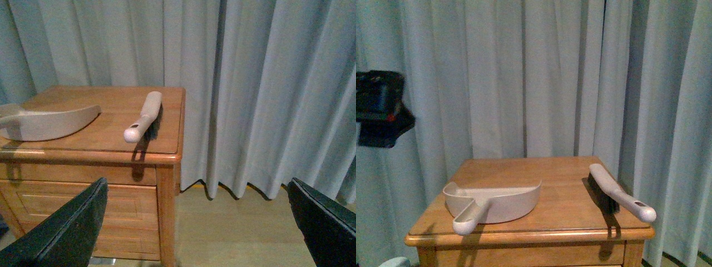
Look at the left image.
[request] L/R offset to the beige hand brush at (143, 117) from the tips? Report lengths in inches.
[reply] 3 in left
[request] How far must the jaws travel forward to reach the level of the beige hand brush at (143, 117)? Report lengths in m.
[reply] 0.28 m
